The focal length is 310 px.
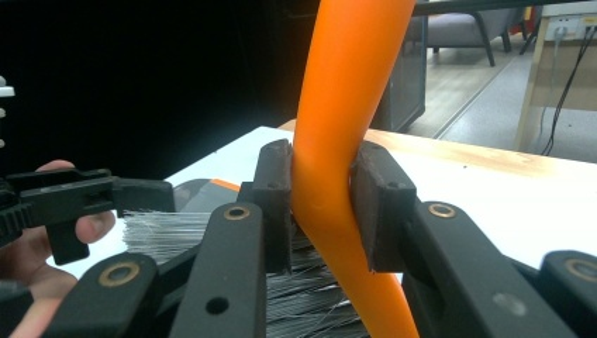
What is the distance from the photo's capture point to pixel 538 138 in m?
1.338

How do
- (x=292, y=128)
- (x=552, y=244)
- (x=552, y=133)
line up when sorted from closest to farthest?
(x=552, y=244) → (x=292, y=128) → (x=552, y=133)

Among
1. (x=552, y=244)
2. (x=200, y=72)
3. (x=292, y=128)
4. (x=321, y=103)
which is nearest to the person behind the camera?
(x=321, y=103)

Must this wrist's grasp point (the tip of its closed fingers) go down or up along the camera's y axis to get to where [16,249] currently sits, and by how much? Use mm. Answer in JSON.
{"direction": "down", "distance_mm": 38}

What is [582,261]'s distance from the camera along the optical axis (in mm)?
60

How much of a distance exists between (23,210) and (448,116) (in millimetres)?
2351

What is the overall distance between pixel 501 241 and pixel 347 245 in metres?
0.266

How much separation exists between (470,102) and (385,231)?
8.559 ft

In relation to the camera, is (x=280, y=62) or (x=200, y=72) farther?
(x=280, y=62)

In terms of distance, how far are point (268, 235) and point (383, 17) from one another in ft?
0.204

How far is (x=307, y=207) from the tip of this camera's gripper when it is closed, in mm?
16

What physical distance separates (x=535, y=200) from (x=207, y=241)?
0.388 meters

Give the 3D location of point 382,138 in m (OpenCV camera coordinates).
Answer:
(0.152, -0.056, 0.545)

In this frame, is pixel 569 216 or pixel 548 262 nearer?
pixel 548 262

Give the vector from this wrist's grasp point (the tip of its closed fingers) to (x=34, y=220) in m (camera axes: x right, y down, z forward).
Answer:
(-0.148, 0.019, 0.049)

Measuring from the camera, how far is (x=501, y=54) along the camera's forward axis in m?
3.276

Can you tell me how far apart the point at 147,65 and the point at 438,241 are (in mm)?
1102

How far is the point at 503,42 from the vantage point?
3.317 meters

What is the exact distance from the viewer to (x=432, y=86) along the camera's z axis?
270.5 centimetres

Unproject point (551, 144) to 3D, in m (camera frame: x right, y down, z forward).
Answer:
(1.148, -0.116, 1.370)

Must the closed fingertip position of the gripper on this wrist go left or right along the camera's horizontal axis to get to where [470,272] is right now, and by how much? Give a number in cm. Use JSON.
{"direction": "right", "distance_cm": 2.2}

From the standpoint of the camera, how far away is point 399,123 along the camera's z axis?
1.824 meters

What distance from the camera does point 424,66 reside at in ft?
6.556

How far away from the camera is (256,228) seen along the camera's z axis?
0.067 meters

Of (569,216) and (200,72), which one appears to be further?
(200,72)

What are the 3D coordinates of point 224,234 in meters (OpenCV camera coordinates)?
(-0.015, 0.014, 0.065)

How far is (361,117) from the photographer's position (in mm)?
86
